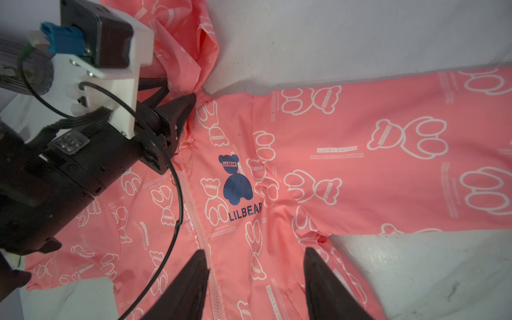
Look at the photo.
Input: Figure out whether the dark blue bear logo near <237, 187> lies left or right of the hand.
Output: left
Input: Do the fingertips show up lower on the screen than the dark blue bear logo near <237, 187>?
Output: yes
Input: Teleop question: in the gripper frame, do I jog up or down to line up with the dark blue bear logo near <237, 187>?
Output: down
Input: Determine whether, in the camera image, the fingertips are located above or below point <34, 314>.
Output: above
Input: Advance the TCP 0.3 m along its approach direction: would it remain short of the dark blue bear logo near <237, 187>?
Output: no
